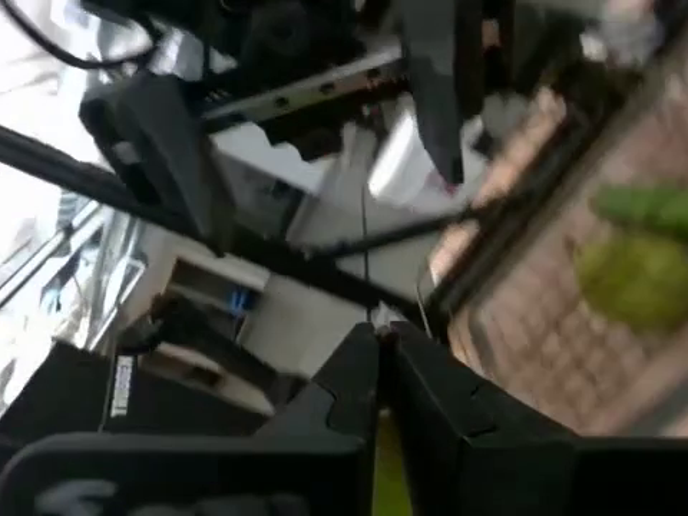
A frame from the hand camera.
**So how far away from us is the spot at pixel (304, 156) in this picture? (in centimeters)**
about 21.8 centimeters

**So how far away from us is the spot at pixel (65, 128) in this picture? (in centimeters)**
about 348.6 centimeters

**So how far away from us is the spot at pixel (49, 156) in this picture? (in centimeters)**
about 54.1 centimeters

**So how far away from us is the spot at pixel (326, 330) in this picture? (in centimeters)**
about 399.6 centimeters

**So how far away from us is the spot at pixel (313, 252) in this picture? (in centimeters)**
about 61.4 centimeters

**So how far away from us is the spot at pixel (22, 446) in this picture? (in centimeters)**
about 170.7 centimeters

